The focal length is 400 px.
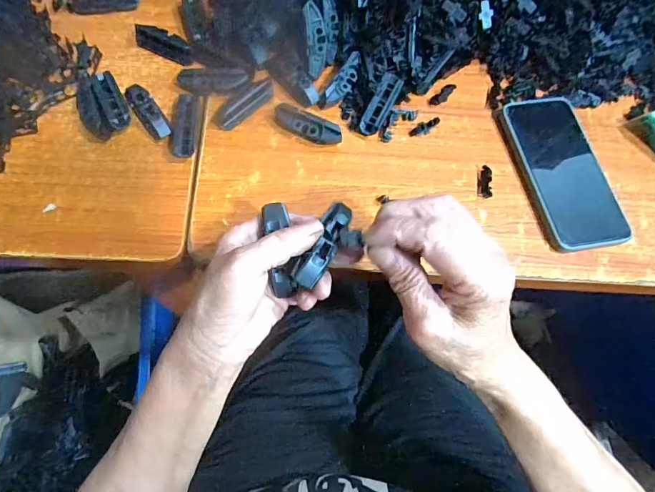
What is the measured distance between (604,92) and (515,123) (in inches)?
5.00

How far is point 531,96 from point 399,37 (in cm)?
15.7

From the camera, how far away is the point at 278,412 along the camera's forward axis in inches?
17.33

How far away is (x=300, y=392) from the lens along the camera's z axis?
45.1 centimetres

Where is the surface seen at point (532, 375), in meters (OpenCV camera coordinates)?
(0.136, 0.086, 0.281)

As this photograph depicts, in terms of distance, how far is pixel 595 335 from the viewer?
801 mm

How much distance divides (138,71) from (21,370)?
0.713 meters

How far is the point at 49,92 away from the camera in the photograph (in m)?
0.391

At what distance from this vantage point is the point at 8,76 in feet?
1.283

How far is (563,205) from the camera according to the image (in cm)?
40.3

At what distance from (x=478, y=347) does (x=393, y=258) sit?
0.071 m

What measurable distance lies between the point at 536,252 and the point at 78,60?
50.6 centimetres

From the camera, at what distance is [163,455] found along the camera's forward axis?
271mm

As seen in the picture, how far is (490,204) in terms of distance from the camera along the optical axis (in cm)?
40.4

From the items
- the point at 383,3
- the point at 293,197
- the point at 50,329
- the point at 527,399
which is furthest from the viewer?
the point at 50,329

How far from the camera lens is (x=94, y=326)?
2.277 feet

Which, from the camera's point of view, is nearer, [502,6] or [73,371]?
[502,6]

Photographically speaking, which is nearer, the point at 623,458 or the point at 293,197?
the point at 293,197

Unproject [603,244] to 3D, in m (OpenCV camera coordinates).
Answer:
(0.252, -0.002, 0.393)

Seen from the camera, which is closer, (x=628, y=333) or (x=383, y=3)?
(x=383, y=3)

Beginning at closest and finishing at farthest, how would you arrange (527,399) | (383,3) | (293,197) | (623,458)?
(527,399) < (293,197) < (383,3) < (623,458)

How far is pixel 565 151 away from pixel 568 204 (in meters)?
0.058

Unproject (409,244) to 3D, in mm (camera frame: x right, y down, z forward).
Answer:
(46, -1, 236)
